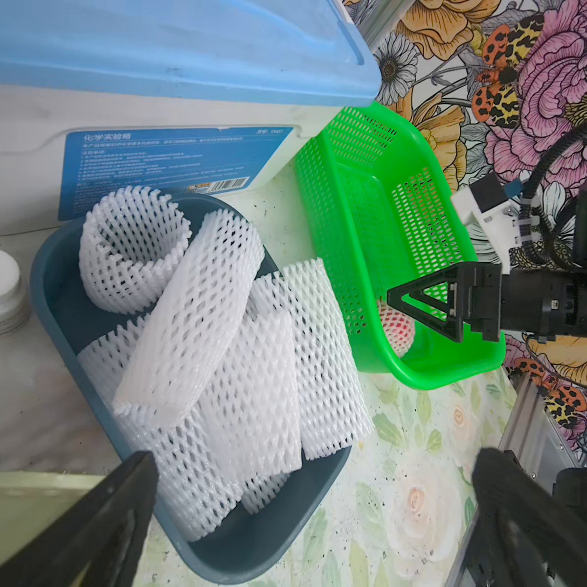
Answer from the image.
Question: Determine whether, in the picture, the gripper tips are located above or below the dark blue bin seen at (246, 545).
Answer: above

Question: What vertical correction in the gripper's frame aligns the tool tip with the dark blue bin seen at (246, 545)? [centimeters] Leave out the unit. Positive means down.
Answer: 16.0

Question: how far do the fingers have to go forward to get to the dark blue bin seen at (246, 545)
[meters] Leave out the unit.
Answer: 0.062

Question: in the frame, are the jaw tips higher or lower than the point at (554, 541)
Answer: higher

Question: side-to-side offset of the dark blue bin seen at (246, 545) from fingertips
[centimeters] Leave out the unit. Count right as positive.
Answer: -4.9

